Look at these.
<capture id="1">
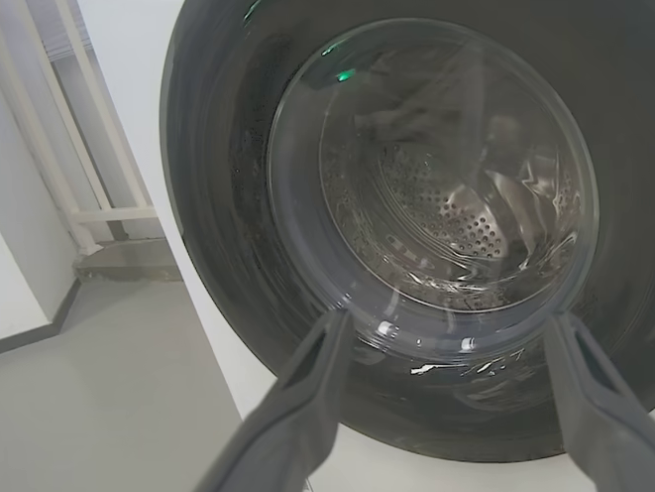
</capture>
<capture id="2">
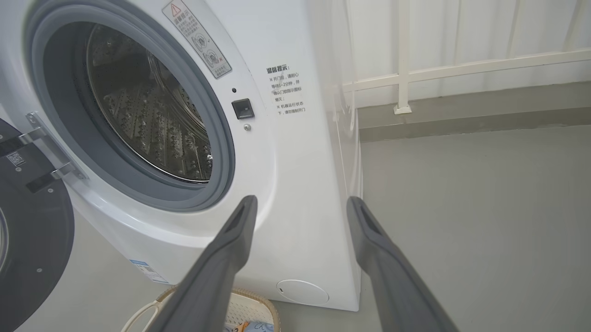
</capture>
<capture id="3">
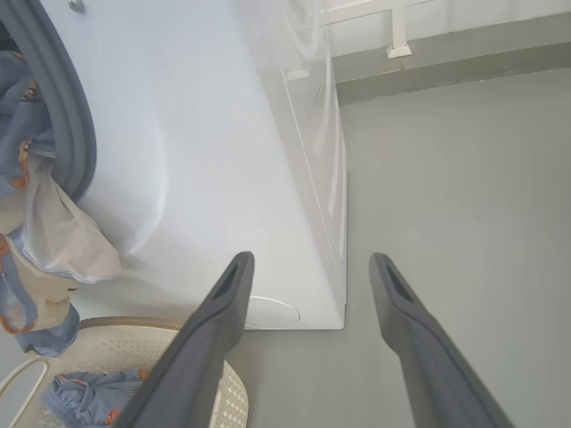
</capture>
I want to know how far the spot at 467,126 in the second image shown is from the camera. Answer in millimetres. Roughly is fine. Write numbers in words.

Nine hundred two millimetres.

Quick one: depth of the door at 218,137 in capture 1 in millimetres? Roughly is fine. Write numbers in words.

Four hundred sixty-three millimetres.

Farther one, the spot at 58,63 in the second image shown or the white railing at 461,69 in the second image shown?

The white railing at 461,69 in the second image shown.

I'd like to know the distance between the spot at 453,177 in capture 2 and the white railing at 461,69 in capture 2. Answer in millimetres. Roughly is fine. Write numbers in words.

Five hundred five millimetres.

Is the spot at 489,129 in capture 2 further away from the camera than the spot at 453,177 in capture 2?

Yes.

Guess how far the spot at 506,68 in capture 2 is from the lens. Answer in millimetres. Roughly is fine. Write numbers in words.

Eight hundred fifty-six millimetres.

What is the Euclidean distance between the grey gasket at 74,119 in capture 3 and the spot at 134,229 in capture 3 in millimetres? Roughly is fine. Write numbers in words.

One hundred twenty-four millimetres.

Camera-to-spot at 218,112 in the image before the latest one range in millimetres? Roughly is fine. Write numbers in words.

Two hundred seventy-eight millimetres.

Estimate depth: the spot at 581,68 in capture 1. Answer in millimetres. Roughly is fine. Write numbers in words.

Two hundred ninety-two millimetres.

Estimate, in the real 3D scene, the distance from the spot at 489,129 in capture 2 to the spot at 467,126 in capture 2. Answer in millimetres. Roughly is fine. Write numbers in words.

Eighty-five millimetres.

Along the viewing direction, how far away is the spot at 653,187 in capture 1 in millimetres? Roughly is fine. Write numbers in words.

Two hundred eighty-seven millimetres.

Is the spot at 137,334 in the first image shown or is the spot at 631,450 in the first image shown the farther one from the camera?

The spot at 137,334 in the first image shown.

